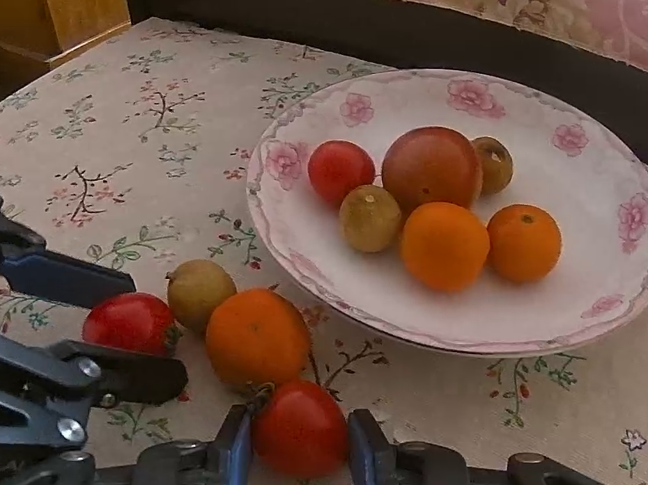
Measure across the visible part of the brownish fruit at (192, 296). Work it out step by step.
Physical span ~ 2.5 cm
Edges: (175, 319), (217, 264)
Span in the image = sqrt((217 - 175)**2 + (319 - 264)**2) = 69 px
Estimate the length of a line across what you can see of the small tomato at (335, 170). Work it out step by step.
Physical span ~ 2.7 cm
Edges: (313, 188), (364, 149)
Span in the image = sqrt((364 - 313)**2 + (188 - 149)**2) = 64 px
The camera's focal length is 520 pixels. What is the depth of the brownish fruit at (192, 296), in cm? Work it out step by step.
Depth = focal length * physical span / span in the image = 520 * 2.5 / 69 = 18.8 cm
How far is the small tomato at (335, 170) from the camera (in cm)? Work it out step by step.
Depth = focal length * physical span / span in the image = 520 * 2.7 / 64 = 21.9 cm
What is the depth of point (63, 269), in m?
0.172
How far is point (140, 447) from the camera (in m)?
0.170
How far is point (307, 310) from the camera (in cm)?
20.3
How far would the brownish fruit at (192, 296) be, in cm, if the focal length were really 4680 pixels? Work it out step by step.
Depth = focal length * physical span / span in the image = 4680 * 2.5 / 69 = 169.6 cm
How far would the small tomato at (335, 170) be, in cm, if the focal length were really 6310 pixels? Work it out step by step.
Depth = focal length * physical span / span in the image = 6310 * 2.7 / 64 = 266.2 cm
